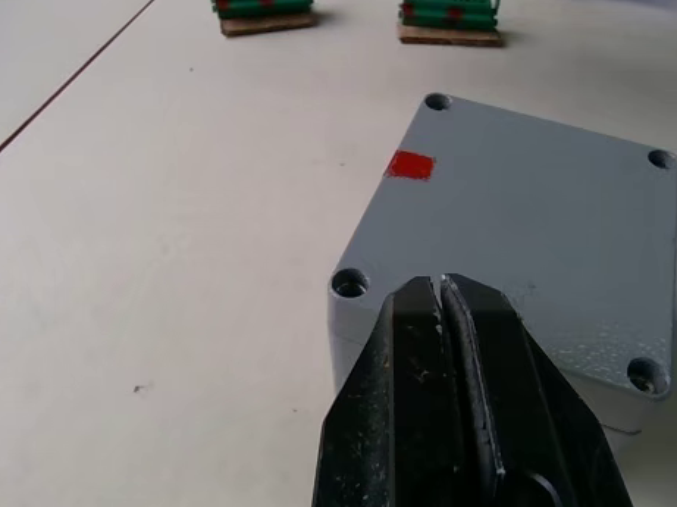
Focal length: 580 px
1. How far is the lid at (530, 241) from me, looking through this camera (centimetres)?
About 12.6 cm from the camera.
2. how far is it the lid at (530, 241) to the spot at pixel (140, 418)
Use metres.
It comes to 0.112 m.
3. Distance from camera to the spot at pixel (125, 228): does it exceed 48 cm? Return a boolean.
False
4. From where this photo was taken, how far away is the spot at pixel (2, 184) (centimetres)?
Around 21.6 cm.
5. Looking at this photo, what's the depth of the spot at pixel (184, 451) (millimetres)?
It's 153 mm away.
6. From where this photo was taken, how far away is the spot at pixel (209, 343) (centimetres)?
It's about 17.3 cm away.
